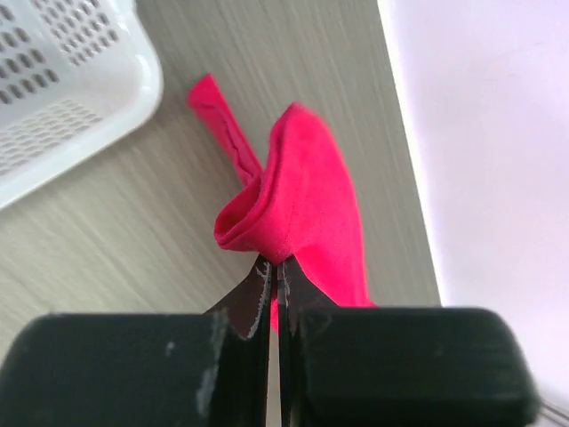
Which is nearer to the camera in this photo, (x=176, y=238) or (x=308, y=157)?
(x=308, y=157)

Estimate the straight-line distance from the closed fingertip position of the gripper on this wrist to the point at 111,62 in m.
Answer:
0.20

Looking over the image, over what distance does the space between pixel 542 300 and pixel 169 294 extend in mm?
638

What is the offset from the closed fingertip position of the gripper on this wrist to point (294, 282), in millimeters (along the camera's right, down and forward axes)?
(6, 2, -45)

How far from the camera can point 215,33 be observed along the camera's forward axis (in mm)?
358

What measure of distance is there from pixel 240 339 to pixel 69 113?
0.27 metres

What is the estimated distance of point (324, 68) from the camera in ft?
1.50

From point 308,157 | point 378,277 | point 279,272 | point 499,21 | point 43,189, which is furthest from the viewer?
point 378,277

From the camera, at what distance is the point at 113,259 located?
1.125ft

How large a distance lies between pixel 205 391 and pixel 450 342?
0.02m

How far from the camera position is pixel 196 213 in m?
0.39

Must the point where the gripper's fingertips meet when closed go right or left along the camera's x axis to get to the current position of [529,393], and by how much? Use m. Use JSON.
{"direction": "right", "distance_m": 0.025}

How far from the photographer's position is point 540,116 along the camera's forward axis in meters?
0.44

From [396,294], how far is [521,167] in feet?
1.03

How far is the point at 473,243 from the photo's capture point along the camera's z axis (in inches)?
25.77

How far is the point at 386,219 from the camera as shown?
60.7cm

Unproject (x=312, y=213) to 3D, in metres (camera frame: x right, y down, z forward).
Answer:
(0.015, -0.001, 0.199)

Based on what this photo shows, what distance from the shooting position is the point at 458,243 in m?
0.68

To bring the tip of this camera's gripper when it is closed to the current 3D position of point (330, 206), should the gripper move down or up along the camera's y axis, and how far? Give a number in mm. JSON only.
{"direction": "up", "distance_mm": 23}

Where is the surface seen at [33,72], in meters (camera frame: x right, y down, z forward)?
(-0.198, -0.112, 0.271)

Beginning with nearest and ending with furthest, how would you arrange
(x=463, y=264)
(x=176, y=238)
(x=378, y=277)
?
(x=176, y=238) < (x=378, y=277) < (x=463, y=264)

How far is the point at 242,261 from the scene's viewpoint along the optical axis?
44.0 centimetres

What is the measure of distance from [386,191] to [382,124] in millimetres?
113

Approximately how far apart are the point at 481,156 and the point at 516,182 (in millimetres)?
63

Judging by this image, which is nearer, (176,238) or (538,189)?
(176,238)

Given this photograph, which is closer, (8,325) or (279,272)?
(279,272)

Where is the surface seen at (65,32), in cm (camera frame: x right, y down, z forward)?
(-16.6, -13.8, 26.1)
